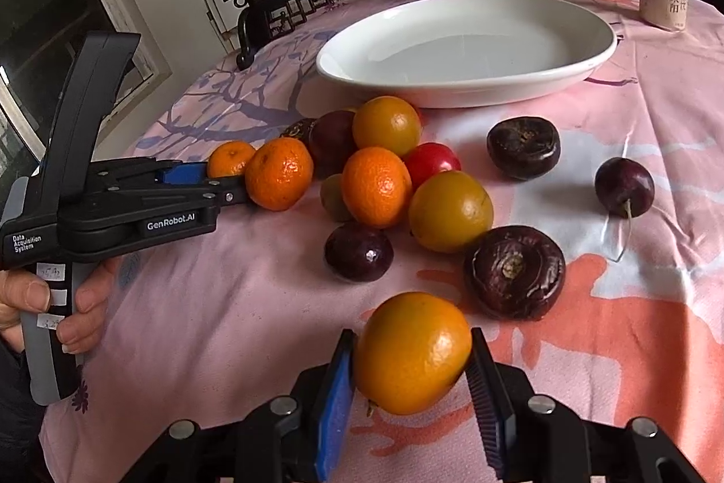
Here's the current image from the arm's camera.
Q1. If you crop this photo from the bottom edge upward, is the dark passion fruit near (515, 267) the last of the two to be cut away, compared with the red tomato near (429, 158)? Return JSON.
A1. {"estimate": "no"}

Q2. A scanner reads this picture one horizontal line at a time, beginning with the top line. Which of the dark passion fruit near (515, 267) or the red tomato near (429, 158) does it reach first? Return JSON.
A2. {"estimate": "the red tomato"}

